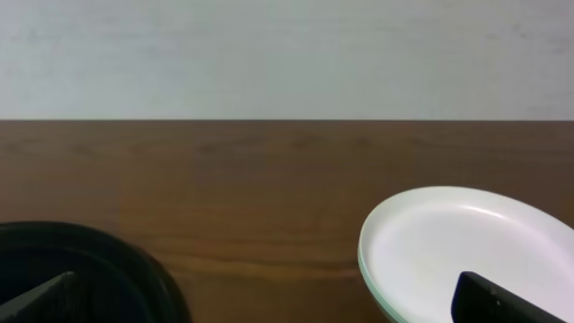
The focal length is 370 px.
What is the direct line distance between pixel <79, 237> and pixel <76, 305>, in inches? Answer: Approx. 12.1 in.
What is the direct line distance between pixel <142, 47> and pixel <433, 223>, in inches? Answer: Approx. 18.8 in.
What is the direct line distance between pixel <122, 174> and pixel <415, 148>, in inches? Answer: Approx. 15.9 in.
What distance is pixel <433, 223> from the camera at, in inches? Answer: Approx. 14.7 in.
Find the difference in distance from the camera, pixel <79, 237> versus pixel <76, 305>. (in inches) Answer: Approx. 10.4 in.
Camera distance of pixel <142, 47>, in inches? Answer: Approx. 22.3 in.
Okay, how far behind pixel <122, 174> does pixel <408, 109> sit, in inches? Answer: Approx. 5.4 in.
